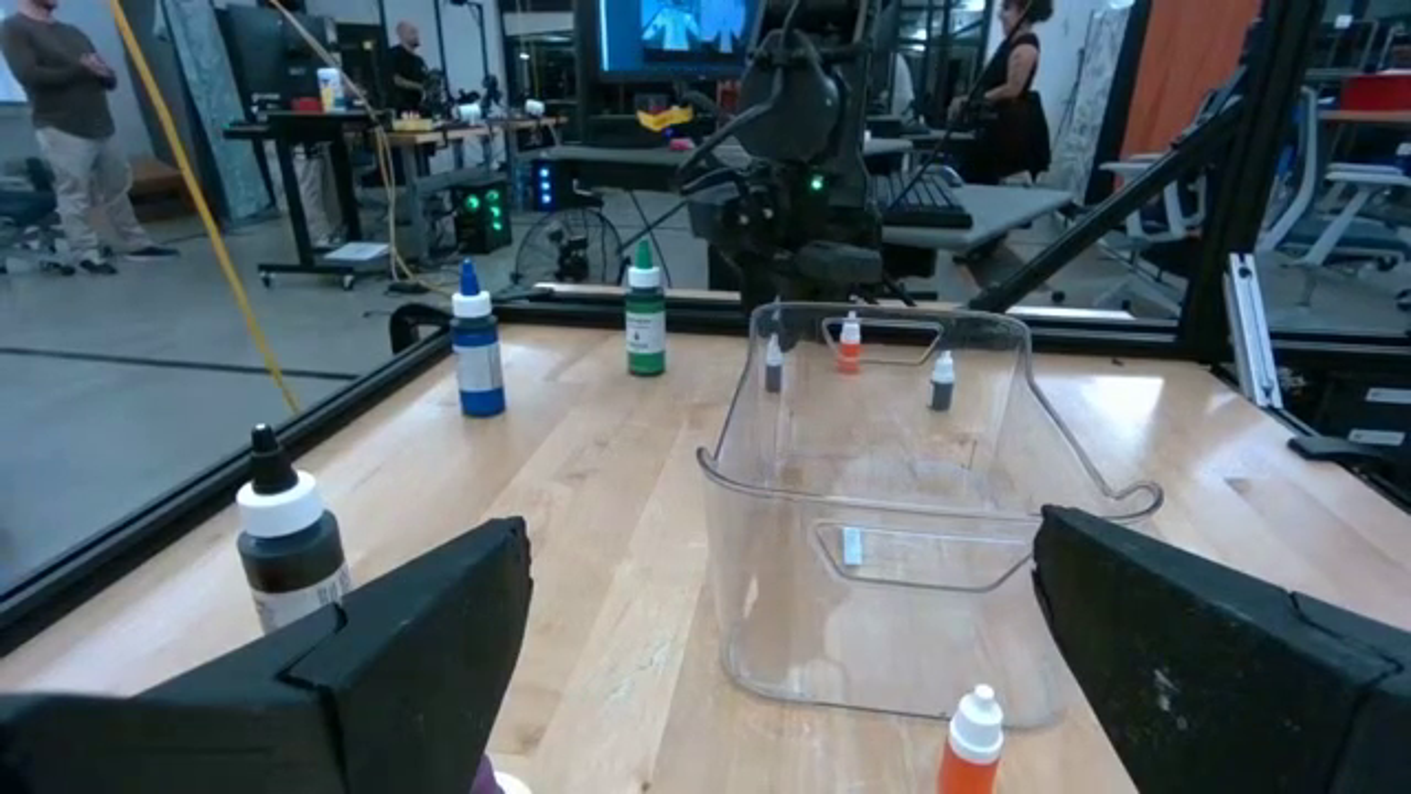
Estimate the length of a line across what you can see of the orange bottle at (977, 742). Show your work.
Real size ~ 1.7 cm
Opposite edges: (948, 736), (1002, 747)
Size in the image = sqrt((1002 - 948)**2 + (747 - 736)**2) = 55 px
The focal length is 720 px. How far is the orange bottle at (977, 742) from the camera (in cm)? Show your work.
Depth = focal length * real size / size in the image = 720 * 1.7 / 55 = 22.3 cm
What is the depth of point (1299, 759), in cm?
6.3
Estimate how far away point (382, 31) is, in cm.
368.3
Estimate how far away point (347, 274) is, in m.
3.904
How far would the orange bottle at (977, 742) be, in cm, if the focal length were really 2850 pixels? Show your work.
Depth = focal length * real size / size in the image = 2850 * 1.7 / 55 = 88.1 cm
